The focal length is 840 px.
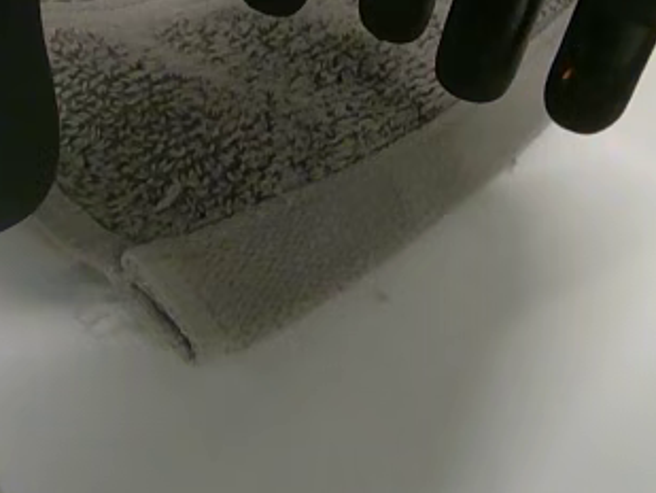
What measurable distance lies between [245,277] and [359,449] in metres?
0.06

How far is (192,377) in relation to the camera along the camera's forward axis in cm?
26.0

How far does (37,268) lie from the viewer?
0.26 meters

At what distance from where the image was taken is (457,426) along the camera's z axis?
0.28 metres

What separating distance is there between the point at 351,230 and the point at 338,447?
76 mm

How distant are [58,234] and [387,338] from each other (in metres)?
0.11

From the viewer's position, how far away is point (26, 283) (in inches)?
10.21

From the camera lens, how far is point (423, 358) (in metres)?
0.29

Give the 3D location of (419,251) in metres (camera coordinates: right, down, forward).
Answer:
(0.033, 0.002, 0.312)

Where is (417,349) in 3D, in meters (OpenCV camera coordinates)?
(0.030, 0.035, 0.290)

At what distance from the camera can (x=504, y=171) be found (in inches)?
13.71

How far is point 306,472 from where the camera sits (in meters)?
0.26

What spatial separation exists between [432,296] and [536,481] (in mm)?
70

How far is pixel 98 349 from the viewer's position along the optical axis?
25.5 centimetres

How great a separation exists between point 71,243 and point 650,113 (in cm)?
27.9

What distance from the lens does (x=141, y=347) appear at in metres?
0.26

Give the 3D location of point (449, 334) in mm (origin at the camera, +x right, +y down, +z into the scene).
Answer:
(42, 30, 297)

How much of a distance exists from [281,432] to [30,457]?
0.238 feet
